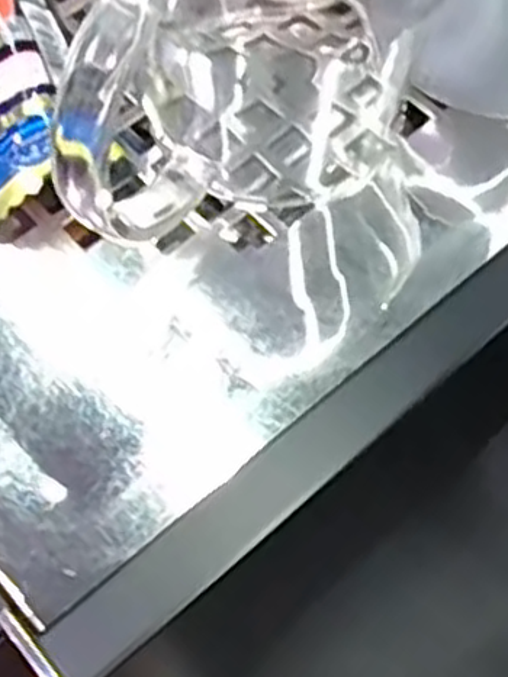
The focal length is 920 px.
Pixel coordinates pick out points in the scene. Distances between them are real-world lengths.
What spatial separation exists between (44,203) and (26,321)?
0.114ft

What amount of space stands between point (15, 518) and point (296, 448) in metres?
0.071

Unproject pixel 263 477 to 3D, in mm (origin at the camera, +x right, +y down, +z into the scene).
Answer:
(2, 34, 217)

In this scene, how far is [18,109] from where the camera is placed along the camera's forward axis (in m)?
0.261

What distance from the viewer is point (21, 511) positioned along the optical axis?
0.227 m

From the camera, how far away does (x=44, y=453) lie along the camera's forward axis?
0.234 metres

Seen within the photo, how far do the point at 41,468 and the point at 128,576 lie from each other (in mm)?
42

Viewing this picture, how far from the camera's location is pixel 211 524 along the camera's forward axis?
211mm

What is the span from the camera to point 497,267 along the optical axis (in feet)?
0.794

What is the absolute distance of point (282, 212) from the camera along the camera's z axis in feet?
0.893

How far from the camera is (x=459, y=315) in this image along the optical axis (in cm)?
23.4

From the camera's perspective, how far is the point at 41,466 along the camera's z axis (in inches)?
9.15

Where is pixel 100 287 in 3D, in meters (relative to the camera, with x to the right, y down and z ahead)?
(-0.044, -0.014, 0.267)

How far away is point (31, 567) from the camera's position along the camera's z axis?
221 mm

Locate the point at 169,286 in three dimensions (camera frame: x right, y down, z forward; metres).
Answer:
(-0.024, -0.014, 0.268)
